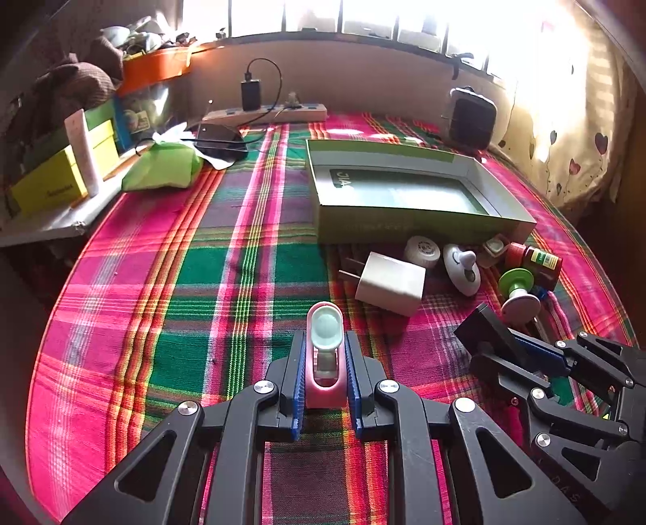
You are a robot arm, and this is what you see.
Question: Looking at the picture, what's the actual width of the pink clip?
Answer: Around 0.7 inches.

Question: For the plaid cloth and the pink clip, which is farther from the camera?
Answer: The plaid cloth.

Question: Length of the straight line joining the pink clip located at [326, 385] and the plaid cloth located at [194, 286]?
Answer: Around 4.6 inches.

